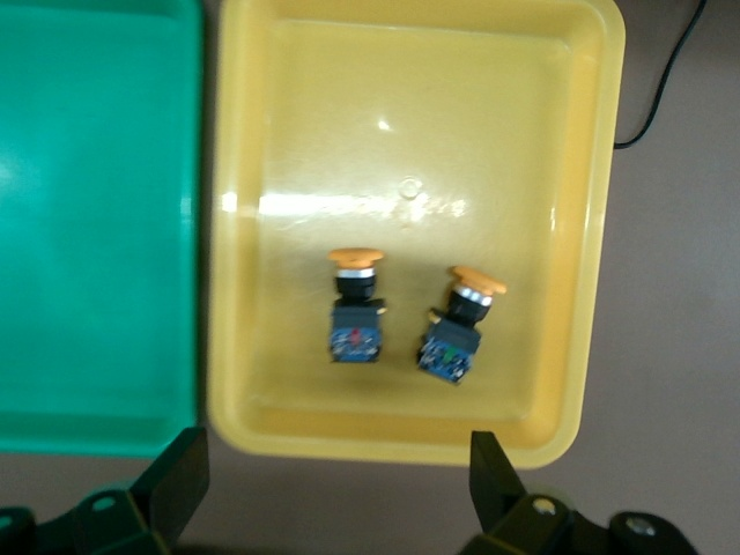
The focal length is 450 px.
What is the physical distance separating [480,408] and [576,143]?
206mm

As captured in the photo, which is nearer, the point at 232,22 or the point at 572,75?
the point at 232,22

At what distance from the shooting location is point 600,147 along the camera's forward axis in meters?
0.296

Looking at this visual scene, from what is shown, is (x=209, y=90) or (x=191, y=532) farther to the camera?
(x=191, y=532)

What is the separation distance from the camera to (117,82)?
12.41 inches

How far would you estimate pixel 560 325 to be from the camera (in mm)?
326

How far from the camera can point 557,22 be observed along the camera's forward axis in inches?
11.83

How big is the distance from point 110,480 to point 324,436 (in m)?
0.174

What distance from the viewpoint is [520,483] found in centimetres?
11.7

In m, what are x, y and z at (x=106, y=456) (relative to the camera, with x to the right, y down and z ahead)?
(-0.205, 0.136, 0.341)

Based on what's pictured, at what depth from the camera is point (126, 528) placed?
0.317 ft

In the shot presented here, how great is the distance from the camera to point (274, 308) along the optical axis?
33.3cm

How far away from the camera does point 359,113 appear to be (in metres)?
0.318

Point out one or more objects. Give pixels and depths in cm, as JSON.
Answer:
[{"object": "green tray", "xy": [93, 230], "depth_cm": 32.5}]

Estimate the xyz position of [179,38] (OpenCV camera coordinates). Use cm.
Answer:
(-13.6, -17.0, 31.3)

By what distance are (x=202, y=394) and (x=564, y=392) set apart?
267mm

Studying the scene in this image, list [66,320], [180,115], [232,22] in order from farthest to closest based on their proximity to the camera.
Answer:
1. [66,320]
2. [180,115]
3. [232,22]

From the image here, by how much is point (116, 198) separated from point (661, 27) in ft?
1.351
